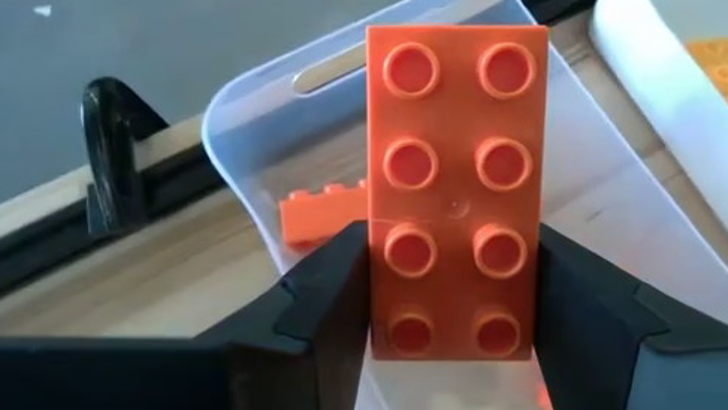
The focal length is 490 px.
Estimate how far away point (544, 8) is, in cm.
28.4
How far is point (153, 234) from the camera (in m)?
0.237
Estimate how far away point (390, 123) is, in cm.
8.7
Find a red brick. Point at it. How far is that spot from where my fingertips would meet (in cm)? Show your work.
Where the fingertips would meet: pixel (450, 246), depth ≈ 11.0 cm
Red brick: pixel (456, 187), depth ≈ 8.8 cm
Ahead = object depth - fingertip depth = 8.8 - 11.0 = -2.2 cm
Right of the fingertips ≈ -0.1 cm
Down from the fingertips ≈ -1.4 cm
Straight-line distance = √(ahead² + right² + down²) = √((-2.2)² + (-0.1)² + (-1.4)²) = 2.6 cm
